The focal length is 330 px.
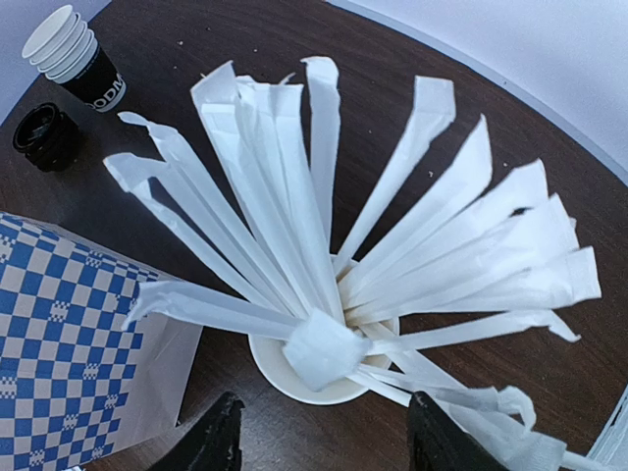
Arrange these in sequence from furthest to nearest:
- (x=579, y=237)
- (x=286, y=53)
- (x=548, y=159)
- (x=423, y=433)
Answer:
(x=286, y=53) → (x=548, y=159) → (x=579, y=237) → (x=423, y=433)

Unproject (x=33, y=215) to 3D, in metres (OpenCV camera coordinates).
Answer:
(-0.434, -0.027, 0.377)

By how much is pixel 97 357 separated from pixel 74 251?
0.073m

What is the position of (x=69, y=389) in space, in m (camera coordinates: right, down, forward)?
(-0.147, 0.091, 0.142)

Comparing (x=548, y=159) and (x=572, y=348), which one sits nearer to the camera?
(x=572, y=348)

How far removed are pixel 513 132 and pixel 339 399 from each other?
0.329 metres

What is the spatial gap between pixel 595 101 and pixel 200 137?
1.532 ft

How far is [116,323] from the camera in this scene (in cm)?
17.8

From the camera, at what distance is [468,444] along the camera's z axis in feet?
0.199

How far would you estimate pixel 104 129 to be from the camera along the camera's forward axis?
0.396 meters

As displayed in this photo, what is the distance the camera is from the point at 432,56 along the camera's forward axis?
36.0cm

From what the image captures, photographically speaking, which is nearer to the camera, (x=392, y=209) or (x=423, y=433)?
(x=423, y=433)

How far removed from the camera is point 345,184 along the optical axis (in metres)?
0.326

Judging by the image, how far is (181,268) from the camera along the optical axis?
0.323 m

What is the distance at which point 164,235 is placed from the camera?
336 millimetres

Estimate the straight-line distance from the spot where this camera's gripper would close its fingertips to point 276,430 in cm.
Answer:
22.2

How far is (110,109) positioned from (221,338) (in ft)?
1.227

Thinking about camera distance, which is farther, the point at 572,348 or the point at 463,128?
the point at 463,128

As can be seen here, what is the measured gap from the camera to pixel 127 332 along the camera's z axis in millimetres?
190

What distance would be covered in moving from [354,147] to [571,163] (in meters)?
0.257

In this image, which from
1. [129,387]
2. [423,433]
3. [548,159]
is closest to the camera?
[423,433]

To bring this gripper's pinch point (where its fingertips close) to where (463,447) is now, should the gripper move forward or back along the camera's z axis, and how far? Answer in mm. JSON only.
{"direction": "back", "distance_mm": 33}

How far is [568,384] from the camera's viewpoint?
0.242 metres

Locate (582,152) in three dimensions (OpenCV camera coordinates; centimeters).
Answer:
(31.5, -9.7, 30.3)

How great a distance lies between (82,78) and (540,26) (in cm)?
55.3

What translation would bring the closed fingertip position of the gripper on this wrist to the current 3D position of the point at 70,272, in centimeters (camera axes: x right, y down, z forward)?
(-13.0, -3.4, 4.6)

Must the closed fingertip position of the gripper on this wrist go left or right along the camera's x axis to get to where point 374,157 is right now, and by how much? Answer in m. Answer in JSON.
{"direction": "right", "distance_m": 0.054}
